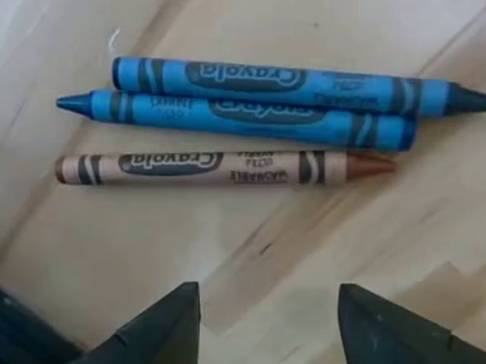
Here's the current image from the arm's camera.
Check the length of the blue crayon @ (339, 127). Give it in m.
Somewhere around 0.090 m.
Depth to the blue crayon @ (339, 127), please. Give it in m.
It's 0.097 m away.
